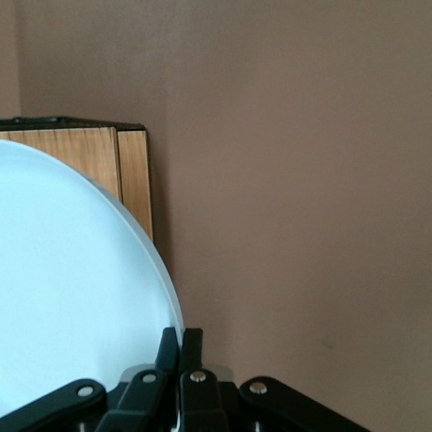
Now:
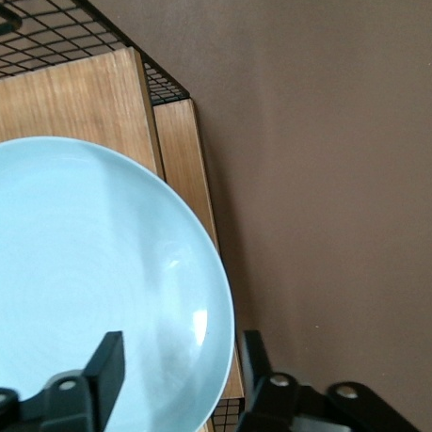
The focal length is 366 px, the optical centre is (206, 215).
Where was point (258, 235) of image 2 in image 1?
[182, 233]
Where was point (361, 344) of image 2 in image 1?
[245, 313]
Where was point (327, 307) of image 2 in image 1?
[224, 287]
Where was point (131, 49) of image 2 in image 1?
[111, 128]
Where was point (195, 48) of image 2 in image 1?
[152, 91]
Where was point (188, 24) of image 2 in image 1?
[149, 73]
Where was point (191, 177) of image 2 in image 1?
[138, 187]
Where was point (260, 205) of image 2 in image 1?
[186, 212]
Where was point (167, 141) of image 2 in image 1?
[123, 159]
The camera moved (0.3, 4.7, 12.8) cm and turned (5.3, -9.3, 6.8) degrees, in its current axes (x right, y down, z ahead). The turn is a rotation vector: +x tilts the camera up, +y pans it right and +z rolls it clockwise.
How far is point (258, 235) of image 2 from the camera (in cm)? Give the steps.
In image 1: (182, 233)
Lens distortion: small
Without the rotation = (182, 233) rotated by (-5.3, 9.3, -6.8) degrees = (246, 266)
Parallax in y = 266 - 235 = 31 px
Pixels from centre = 266 - 215 = 51 px
Depth = (focal length · move down - pixels from centre · move ahead) / parallax = (366 · 4.7 - 51 · 12.8) / 31 = (1720.2 - 652.8) / 31 = 1067.4 / 31 = 34.4 cm
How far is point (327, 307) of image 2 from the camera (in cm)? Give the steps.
In image 1: (224, 287)
Lens distortion: small
Without the rotation = (224, 287) rotated by (-5.3, 9.3, -6.8) degrees = (297, 319)
Parallax in x = 297 - 327 = -30 px
Pixels from centre = 297 - 206 = 91 px
Depth = (focal length · move right - pixels from centre · move ahead) / parallax = (366 · 0.3 - 91 · 12.8) / (-30) = (109.8 - 1164.8) / (-30) = -1055 / (-30) = 35.2 cm
